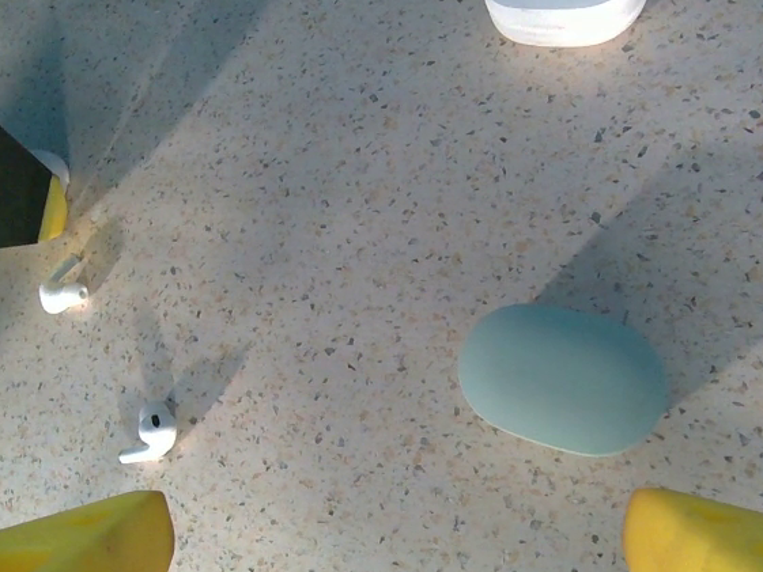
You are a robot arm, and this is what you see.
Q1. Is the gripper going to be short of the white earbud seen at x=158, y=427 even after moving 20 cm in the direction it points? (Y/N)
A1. N

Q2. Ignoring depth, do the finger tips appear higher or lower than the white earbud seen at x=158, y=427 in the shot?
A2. lower

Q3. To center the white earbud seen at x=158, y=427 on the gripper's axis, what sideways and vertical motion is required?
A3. left: 3.9 in, down: 2.6 in

